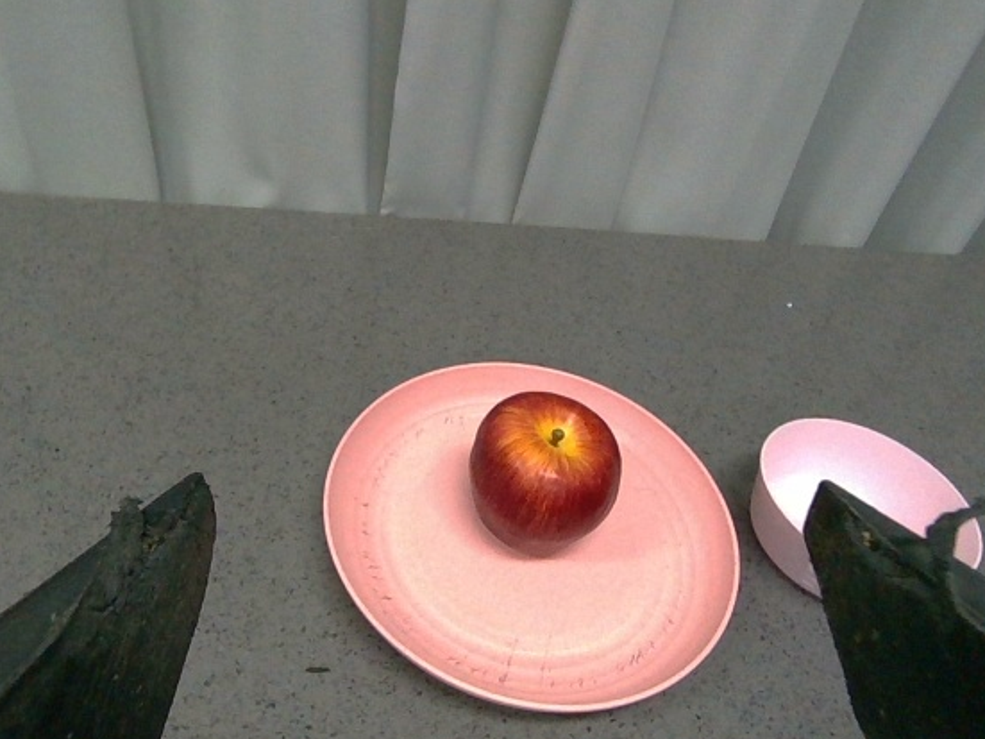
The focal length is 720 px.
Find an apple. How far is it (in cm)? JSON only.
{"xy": [544, 464], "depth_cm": 35.0}
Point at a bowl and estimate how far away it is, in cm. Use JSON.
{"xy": [807, 451], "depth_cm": 44.7}
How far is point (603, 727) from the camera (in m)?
0.330
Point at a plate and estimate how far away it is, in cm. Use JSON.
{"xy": [601, 625], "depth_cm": 36.3}
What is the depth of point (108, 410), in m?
0.444
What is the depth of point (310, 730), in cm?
31.3
